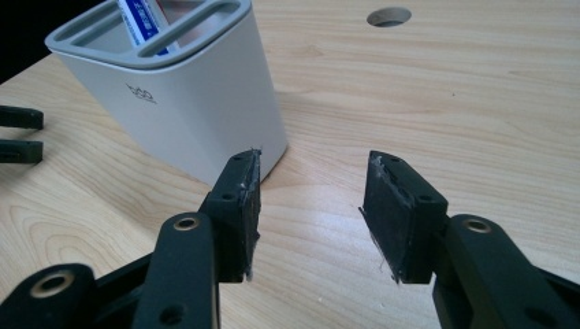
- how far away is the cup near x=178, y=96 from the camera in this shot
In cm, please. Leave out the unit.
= 15.1
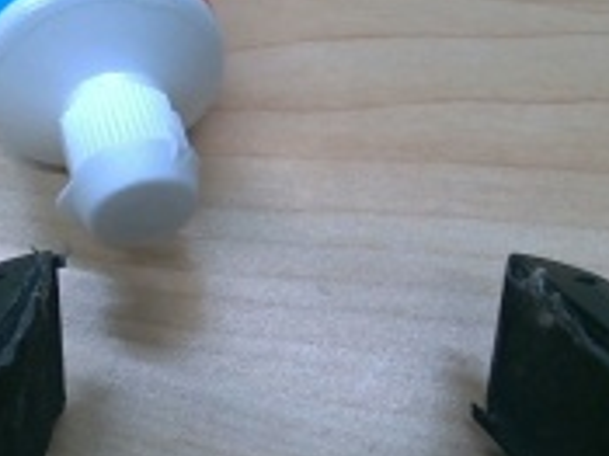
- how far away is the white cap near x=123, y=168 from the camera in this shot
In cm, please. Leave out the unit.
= 9.3
